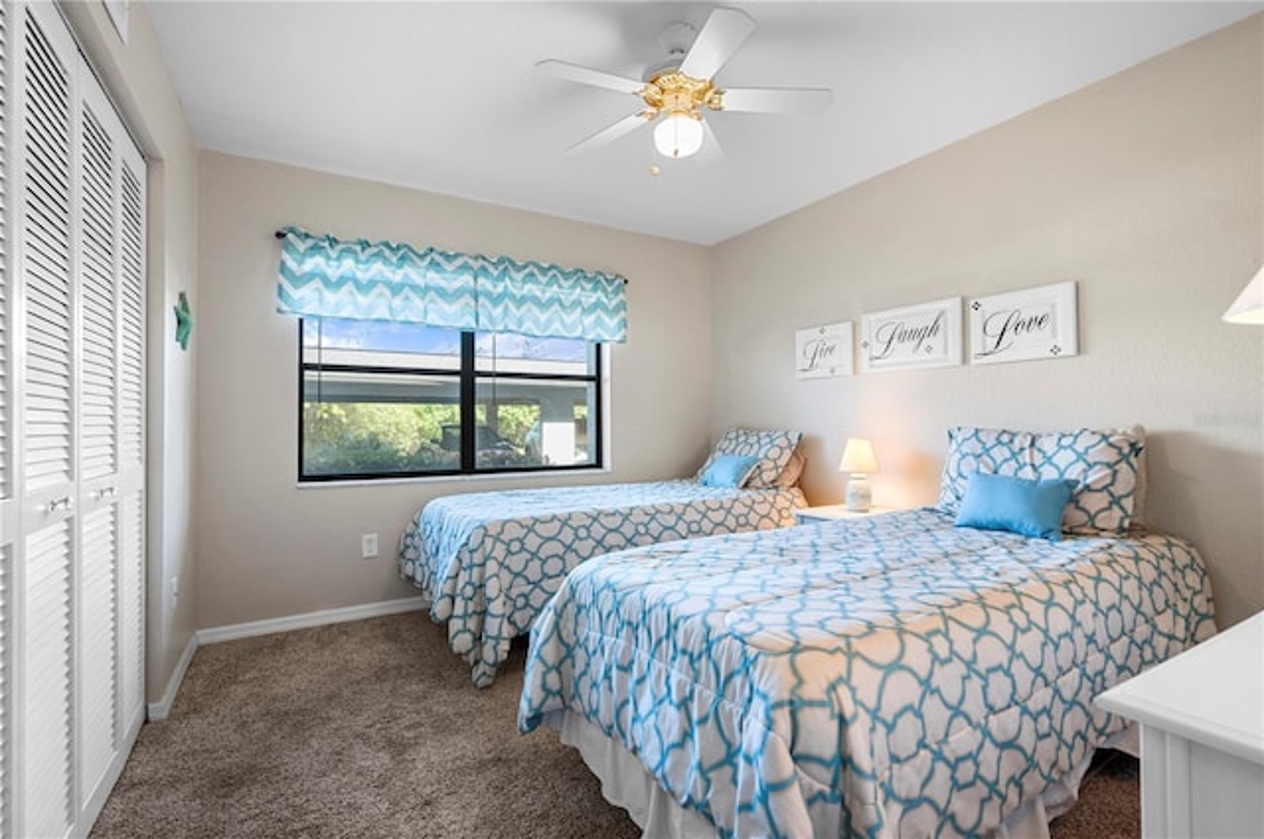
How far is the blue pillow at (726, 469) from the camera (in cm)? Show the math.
Opposite edges: (700, 483), (758, 460)
Real span ≈ 39.7 cm
Apparent span = √((758 - 700)² + (483 - 460)²) = 62 px
Focal length ≈ 590 px
Distance = focal length · real span / apparent span = 590 · 39.7 / 62 = 377.8 cm
